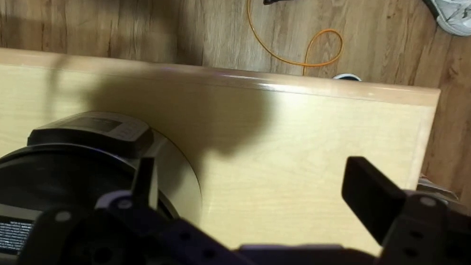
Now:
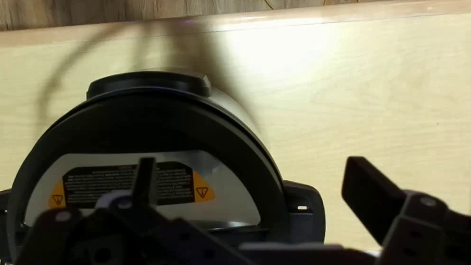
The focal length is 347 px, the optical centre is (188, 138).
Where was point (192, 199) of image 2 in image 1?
hidden
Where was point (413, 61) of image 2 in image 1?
[349, 138]
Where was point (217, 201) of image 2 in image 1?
out of view
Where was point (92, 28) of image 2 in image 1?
[60, 58]
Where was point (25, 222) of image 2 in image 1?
out of view
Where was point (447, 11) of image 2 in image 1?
[385, 99]
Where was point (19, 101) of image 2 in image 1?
out of view
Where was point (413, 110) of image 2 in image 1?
hidden
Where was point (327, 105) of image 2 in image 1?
[267, 165]
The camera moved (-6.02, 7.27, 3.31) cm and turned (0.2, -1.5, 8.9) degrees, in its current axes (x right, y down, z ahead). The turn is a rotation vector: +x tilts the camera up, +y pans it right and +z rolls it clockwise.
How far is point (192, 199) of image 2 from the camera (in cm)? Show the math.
Same point in image 1: hidden, so can't triangulate
Depth ~ 27.9 cm
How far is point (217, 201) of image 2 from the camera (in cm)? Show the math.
Same point in image 1: out of view, so can't triangulate
Depth ~ 27.9 cm
